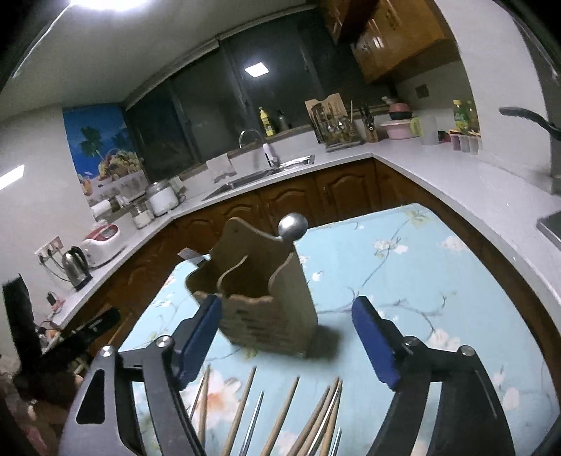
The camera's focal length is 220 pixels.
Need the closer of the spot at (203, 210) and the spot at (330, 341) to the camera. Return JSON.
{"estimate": "spot at (330, 341)"}

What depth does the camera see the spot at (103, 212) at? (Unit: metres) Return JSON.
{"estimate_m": 1.31}

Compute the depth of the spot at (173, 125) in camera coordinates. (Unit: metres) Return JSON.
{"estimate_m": 1.79}

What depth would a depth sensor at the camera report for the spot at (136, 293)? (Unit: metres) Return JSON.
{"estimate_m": 1.02}

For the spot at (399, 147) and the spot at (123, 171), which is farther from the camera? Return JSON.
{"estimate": "spot at (123, 171)"}

